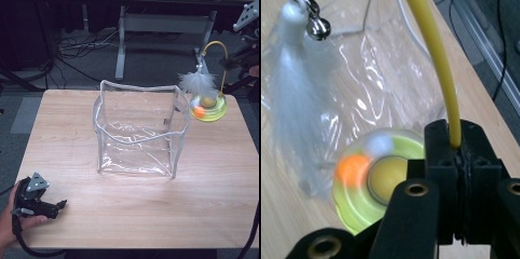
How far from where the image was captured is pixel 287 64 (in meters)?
0.495

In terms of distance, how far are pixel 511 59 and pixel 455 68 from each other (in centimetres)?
104.2

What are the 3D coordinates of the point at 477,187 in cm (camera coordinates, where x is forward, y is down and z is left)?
(7.8, 1.6, -2.5)

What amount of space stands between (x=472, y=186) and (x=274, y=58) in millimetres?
485

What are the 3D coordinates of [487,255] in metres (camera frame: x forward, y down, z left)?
(0.489, 0.224, -0.173)

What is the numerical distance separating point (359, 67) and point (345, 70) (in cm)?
2.6

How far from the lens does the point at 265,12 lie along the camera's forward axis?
0.509 metres

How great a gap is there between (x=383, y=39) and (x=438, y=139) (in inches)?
18.96

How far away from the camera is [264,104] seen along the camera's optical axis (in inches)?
18.60

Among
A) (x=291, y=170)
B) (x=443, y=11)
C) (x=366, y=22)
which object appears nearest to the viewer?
(x=291, y=170)

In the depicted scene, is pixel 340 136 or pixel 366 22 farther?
pixel 366 22

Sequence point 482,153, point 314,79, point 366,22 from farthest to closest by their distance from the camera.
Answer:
point 366,22 > point 314,79 > point 482,153

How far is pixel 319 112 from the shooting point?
488mm

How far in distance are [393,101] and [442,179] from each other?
44.5 cm

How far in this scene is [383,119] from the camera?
19.99 inches

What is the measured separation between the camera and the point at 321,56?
51.2 cm

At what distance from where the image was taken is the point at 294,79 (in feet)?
1.614

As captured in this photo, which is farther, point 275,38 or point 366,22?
point 366,22

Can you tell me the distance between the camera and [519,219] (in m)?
0.059

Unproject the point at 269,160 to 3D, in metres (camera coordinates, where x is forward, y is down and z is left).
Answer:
(0.455, 0.046, 0.180)

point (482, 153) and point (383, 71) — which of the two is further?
point (383, 71)

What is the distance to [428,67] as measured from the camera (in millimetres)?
554

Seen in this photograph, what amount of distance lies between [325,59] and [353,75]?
54 millimetres
